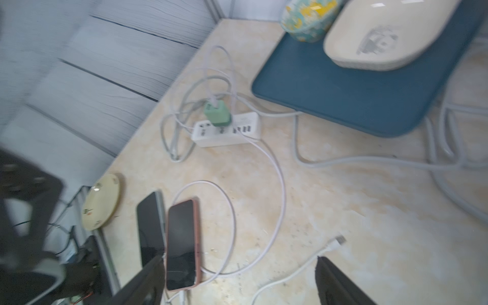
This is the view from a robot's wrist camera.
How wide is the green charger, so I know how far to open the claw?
That'd be about 4.5 centimeters.

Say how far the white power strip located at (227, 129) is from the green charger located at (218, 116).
About 3.4 centimeters, straight-line.

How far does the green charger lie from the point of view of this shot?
It's about 33.1 centimeters away.

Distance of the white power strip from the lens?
Maybe 35.3 centimeters.

